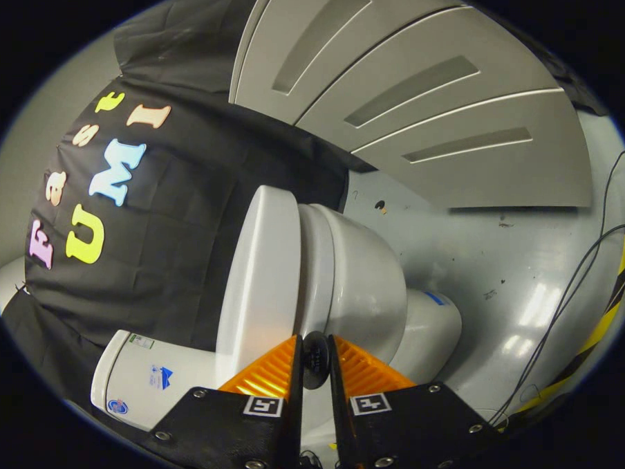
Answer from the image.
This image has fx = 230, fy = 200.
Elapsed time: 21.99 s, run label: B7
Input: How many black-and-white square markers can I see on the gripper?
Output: Two
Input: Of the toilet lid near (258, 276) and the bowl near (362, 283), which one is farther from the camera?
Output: the bowl
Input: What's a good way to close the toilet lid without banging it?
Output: Hold its edge and lower it slowly
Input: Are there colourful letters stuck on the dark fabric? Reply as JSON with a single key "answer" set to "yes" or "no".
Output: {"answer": "yes"}
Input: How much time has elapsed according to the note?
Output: 21.99 s
